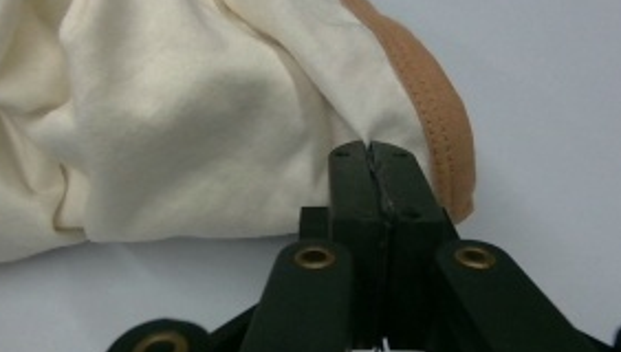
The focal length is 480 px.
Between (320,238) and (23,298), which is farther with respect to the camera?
(23,298)

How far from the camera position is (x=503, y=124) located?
17.0cm

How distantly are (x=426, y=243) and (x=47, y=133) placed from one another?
8.5cm

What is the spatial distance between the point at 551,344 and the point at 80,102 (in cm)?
9.0

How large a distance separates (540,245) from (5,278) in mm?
159

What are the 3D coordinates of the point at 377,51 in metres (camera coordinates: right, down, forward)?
(0.016, -0.030, 0.115)

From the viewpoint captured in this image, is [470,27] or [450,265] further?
[470,27]

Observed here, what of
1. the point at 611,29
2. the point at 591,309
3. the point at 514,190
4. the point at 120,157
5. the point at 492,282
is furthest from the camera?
the point at 611,29

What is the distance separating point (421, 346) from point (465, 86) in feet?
0.409

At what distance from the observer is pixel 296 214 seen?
0.113 meters

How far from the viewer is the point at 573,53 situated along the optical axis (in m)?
0.188

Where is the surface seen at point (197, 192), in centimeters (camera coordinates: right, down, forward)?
(-2.5, 0.4, 10.8)

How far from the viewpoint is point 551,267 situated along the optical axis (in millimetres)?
141

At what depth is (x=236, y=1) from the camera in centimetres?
12.6

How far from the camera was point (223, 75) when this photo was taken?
3.86 inches

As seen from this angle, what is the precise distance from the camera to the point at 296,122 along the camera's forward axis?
0.351 ft

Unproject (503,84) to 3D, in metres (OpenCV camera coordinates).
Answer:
(0.074, -0.035, 0.180)

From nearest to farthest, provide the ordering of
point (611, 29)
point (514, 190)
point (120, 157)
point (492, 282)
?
point (492, 282) < point (120, 157) < point (514, 190) < point (611, 29)

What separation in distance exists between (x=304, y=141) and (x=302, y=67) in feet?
0.061

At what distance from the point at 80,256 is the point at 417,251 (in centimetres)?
11.1

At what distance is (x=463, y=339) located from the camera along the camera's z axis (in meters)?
0.061

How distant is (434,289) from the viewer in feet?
0.235
